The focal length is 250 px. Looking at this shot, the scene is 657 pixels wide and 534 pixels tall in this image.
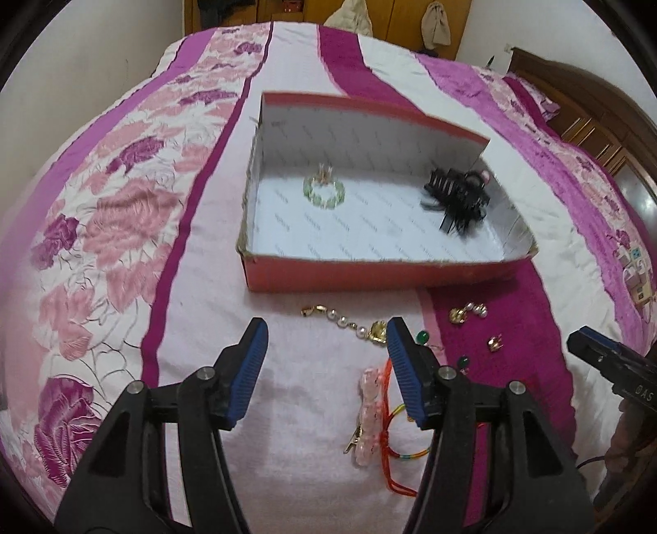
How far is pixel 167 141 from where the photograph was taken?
26.0 centimetres

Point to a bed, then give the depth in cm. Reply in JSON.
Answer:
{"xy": [311, 410], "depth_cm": 13.5}

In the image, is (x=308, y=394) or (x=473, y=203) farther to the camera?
(x=473, y=203)

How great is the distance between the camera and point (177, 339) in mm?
146

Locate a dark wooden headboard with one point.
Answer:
(595, 107)

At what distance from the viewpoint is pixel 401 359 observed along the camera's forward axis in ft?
0.276

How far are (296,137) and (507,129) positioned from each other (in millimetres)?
781

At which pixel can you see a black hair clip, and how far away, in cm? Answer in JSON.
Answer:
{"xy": [456, 197], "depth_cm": 24.5}

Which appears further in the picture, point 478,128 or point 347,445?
point 478,128

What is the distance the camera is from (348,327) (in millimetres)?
170

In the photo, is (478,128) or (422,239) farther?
(478,128)

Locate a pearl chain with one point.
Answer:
(349, 324)

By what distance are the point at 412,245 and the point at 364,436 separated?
0.543 ft

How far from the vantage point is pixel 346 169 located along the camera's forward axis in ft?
0.907

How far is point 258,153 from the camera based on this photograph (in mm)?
219

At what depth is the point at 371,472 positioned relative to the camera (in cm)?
11.4

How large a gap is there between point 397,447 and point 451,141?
0.304m

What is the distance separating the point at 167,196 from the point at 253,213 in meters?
0.099

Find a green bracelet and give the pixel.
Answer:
(324, 192)

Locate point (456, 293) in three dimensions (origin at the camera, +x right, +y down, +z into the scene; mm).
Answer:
(116, 28, 199)

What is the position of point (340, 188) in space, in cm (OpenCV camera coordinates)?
(1.6, -7.4, 24.9)

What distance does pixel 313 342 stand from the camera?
0.528 feet

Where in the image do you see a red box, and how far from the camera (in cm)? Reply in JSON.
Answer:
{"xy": [369, 270], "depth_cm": 15.7}
